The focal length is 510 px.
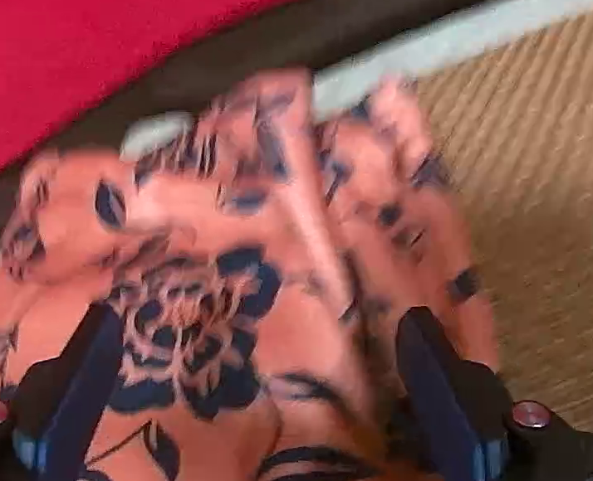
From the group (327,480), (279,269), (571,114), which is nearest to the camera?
(327,480)

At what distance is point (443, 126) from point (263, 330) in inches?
6.21

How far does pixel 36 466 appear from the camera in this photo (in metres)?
0.070

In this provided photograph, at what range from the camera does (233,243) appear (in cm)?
18.1

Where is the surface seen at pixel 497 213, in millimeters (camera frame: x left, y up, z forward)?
(-91, 10, 219)

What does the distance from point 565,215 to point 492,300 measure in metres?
0.050

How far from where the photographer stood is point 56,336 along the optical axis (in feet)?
0.582

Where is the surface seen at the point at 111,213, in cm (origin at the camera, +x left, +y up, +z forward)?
(7.9, 1.0, 21.0)

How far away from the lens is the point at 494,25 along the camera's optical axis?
10.78 inches

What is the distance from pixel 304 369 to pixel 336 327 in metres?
0.016

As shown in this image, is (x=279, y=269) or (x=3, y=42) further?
(x=3, y=42)

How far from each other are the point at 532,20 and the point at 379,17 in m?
0.096

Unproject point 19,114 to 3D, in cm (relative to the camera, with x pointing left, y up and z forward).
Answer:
(22.5, 9.8, 36.4)

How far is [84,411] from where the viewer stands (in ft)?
0.291

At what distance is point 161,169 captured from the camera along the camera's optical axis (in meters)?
0.211

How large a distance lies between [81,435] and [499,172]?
8.18 inches

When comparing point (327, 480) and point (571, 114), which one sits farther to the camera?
point (571, 114)

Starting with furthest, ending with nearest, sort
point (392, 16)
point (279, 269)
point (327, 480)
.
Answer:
point (392, 16) → point (279, 269) → point (327, 480)

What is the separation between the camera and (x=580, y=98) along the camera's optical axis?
0.735 ft

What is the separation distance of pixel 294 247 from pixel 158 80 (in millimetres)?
219

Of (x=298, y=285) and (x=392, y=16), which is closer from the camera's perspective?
(x=298, y=285)

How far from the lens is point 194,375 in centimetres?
15.6

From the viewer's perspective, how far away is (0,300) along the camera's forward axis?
0.204 m
